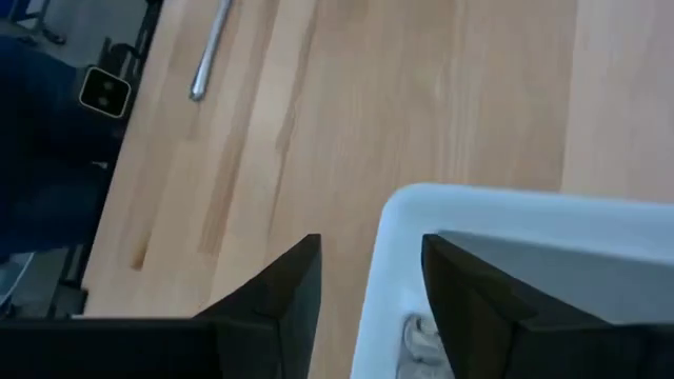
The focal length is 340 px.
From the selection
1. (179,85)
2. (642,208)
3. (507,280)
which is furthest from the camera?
(179,85)

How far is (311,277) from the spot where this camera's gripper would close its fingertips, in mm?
29

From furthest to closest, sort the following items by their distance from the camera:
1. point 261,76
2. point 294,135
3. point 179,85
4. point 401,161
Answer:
point 179,85 → point 261,76 → point 294,135 → point 401,161

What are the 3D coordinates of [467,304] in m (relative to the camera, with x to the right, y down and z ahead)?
(0.029, 0.025, 0.075)

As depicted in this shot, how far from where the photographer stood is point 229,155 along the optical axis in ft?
0.99

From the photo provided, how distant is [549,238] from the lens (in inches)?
6.93

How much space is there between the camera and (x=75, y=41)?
2.44 m

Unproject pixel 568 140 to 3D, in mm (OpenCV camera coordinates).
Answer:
(129, -28, 189)

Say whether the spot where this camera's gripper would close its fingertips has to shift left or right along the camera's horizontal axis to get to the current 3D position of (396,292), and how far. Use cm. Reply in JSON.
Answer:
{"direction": "right", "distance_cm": 2.1}

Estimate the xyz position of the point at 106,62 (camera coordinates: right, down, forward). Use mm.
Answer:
(-253, -140, 367)

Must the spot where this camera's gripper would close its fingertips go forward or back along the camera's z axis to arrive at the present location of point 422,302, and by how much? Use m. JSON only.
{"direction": "forward", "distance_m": 0.081}

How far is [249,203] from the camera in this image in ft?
0.91

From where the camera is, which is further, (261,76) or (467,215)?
(261,76)

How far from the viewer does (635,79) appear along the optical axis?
0.18 meters

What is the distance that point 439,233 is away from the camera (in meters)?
0.20

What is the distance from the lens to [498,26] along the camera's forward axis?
0.725ft

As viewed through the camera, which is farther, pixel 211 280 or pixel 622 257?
pixel 211 280

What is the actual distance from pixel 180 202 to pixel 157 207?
3.2 centimetres

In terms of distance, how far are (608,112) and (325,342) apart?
0.704 ft

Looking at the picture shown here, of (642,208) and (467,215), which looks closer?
(642,208)

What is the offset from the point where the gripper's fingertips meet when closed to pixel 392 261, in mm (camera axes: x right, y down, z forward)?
(18, 18, 69)

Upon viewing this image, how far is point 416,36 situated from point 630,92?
133 millimetres

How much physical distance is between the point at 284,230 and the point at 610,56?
0.23 metres

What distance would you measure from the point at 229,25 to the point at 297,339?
0.35 m

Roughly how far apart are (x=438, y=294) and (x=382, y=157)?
154 millimetres

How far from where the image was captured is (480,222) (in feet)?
0.61

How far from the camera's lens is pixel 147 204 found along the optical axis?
335 mm
